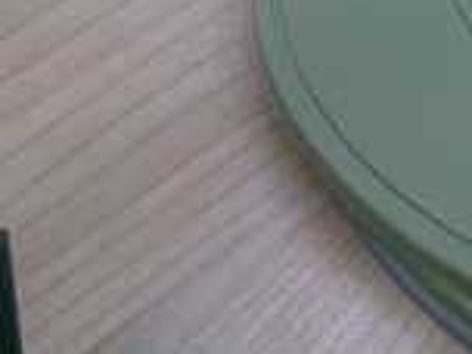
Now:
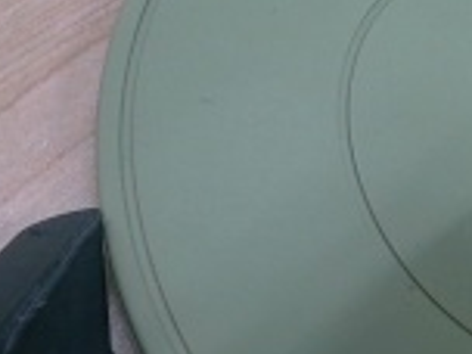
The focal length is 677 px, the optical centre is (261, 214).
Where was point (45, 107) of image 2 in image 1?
out of view
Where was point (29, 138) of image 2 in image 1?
out of view
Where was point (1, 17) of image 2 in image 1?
out of view
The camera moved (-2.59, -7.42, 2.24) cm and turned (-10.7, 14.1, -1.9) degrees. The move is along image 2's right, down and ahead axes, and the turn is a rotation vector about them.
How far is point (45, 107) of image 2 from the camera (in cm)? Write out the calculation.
Same point in image 1: out of view, so can't triangulate
Depth by eye: about 11.7 cm
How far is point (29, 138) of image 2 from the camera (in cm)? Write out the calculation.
Same point in image 1: out of view, so can't triangulate
Depth by eye: about 11.5 cm
